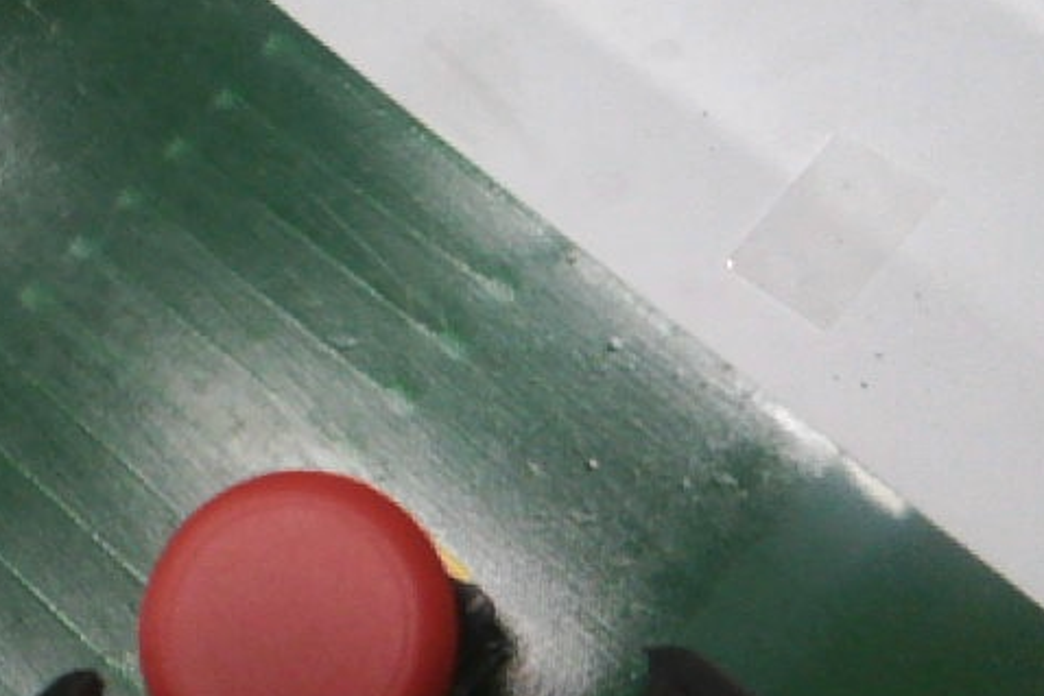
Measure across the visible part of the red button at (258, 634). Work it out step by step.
True span: about 4.0 cm
Opposite edges: (140, 634), (457, 634)
Span in pixels = 457 - 140 = 317 px
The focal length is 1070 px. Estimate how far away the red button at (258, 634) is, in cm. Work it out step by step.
Depth = focal length * true span / span in pixels = 1070 * 4.0 / 317 = 13.5 cm
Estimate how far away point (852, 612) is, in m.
0.184
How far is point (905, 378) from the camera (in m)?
0.265
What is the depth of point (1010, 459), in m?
0.256
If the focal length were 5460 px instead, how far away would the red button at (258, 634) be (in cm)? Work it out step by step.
Depth = focal length * true span / span in pixels = 5460 * 4.0 / 317 = 68.9 cm
